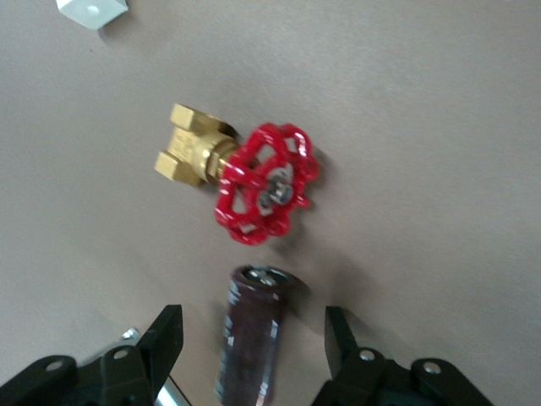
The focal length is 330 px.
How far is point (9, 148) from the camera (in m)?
0.22
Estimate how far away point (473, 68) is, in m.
0.13
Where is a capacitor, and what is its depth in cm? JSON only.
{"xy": [259, 289], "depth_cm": 13.5}
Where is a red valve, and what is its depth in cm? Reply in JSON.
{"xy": [271, 185], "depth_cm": 12.6}
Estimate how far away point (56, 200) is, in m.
0.21
